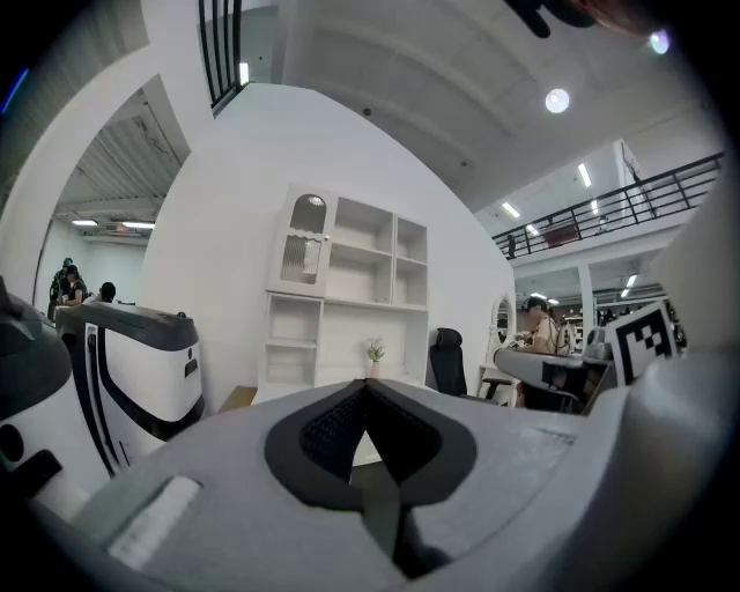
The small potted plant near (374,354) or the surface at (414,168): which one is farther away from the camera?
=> Looking at the small potted plant near (374,354) and the surface at (414,168), the one further back is the surface at (414,168).
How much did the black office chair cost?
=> I can't tell from a photo.
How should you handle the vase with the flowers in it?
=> Grip it gently and keep it upright.
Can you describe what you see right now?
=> Past my black gripper fingers, I see a white shelving cabinet against a white wall, with a black office chair beside it, white-and-black machines on the left, and people working in the background of a large room.
